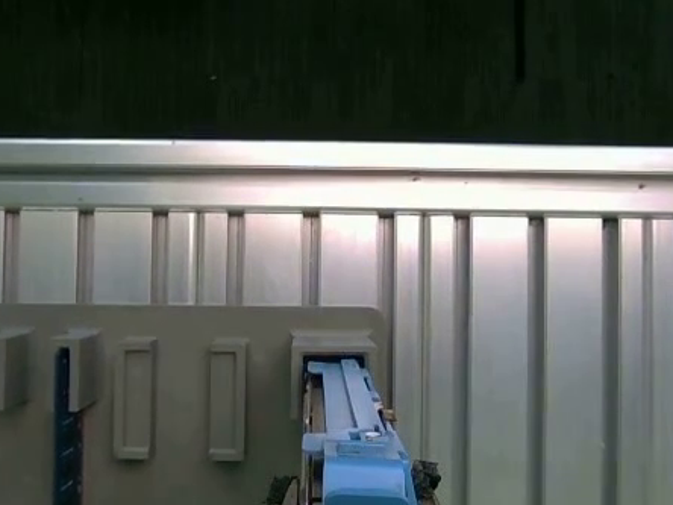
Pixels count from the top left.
distance from camera to pixel [352, 479] (mm)? Answer in a sentence. The camera is 129 mm from pixel [352, 479].
camera to pixel [654, 5] longer than camera to pixel [193, 349]? Write 1 for yes and 0 for no. 1
Please tell me the depth of pixel [284, 9] as seen from the camera. I need it in mm. Tell me briefly. Depth: 1112 mm.
In this picture, how far from the camera is pixel [605, 367] (mm)? Answer in a sentence. Its depth is about 321 mm.
